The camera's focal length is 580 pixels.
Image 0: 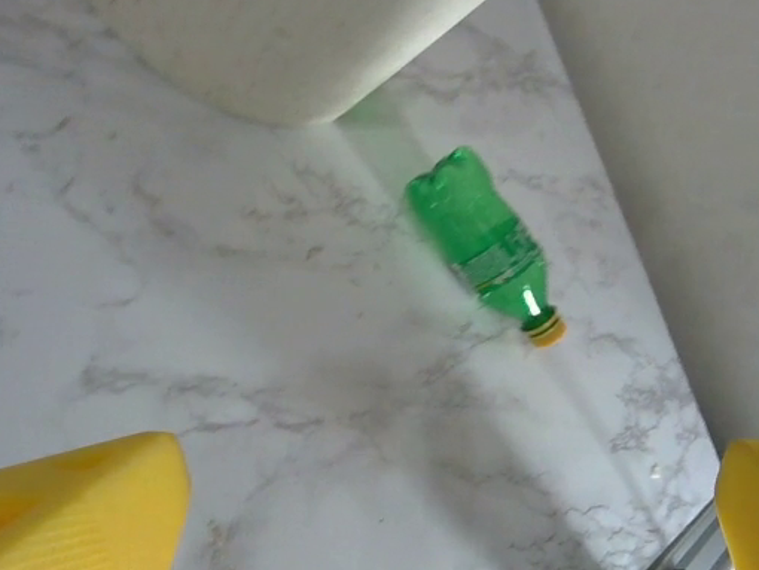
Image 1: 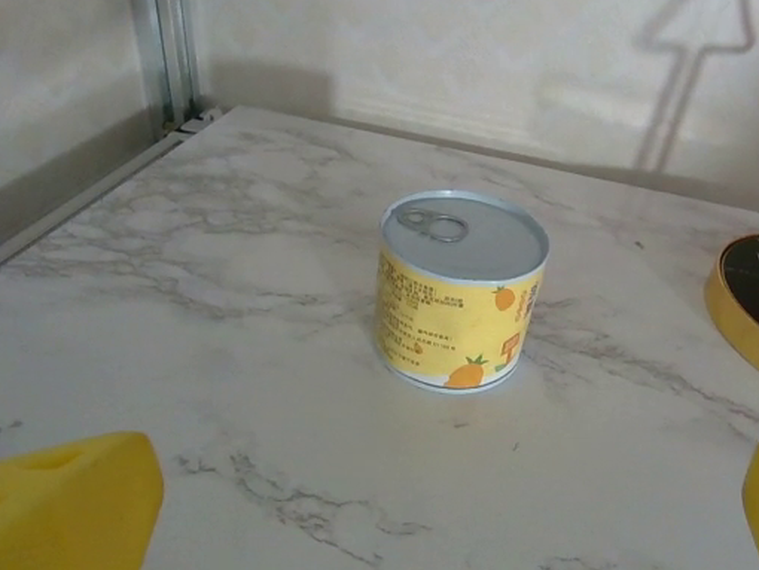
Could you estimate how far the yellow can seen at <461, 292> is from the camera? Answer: approximately 231 millimeters
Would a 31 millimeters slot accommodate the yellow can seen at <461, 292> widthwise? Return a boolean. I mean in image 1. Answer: false
